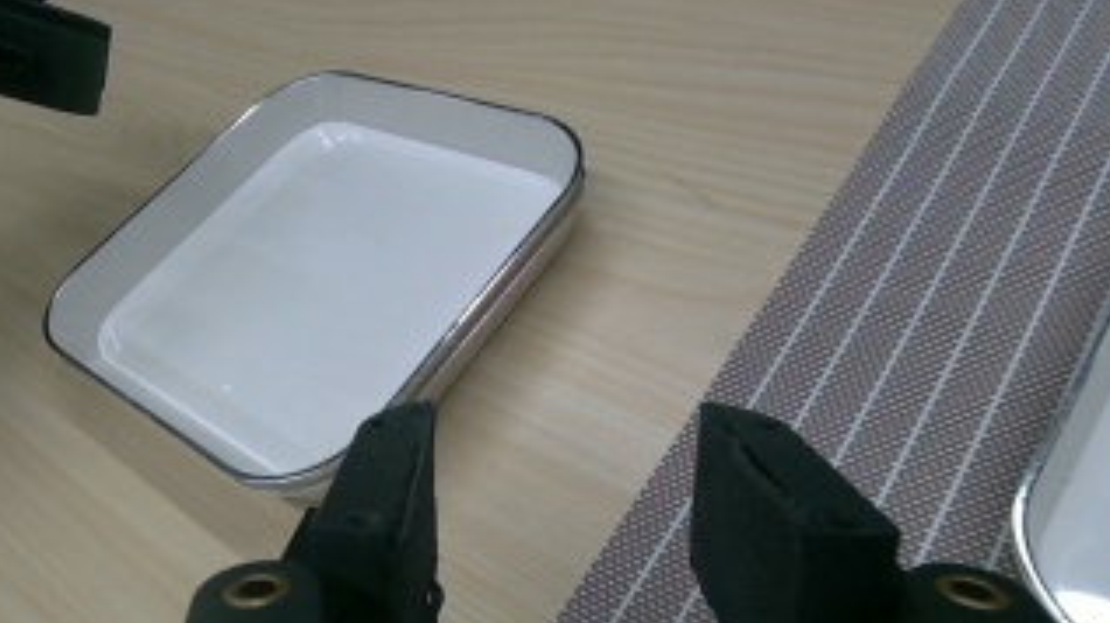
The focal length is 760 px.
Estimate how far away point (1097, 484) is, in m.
0.170
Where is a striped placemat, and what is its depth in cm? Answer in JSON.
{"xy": [1069, 103], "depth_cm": 23.4}
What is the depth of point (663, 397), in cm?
21.1
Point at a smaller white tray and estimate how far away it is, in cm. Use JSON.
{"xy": [292, 299], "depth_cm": 26.2}
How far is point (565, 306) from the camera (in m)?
0.237
